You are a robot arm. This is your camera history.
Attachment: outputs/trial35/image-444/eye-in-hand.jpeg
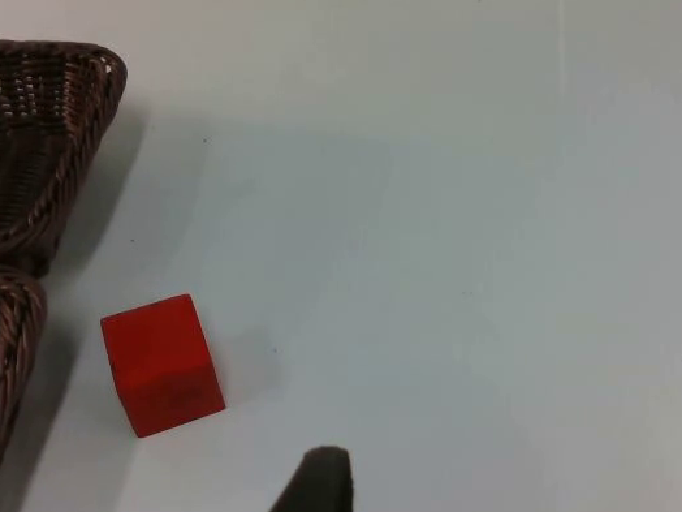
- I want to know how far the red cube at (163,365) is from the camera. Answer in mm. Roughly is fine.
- Relative to the camera, the red cube at (163,365) sits at a depth of 398 mm.
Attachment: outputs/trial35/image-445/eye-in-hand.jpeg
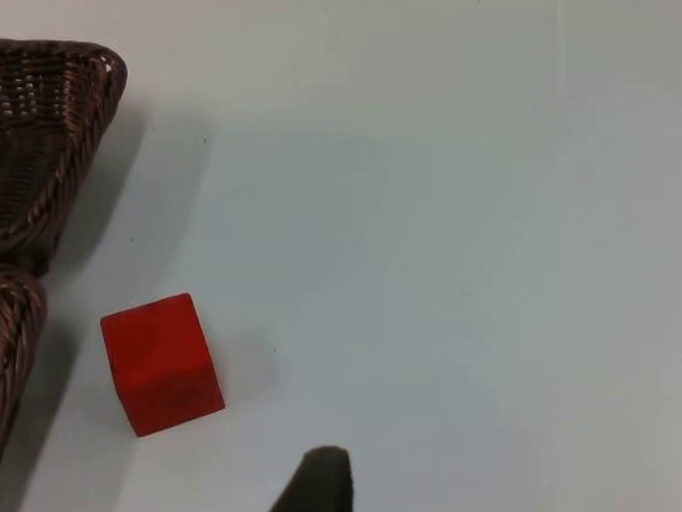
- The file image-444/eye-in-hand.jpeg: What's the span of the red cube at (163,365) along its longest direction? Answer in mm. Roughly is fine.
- The longest measurement of the red cube at (163,365) is around 67 mm.
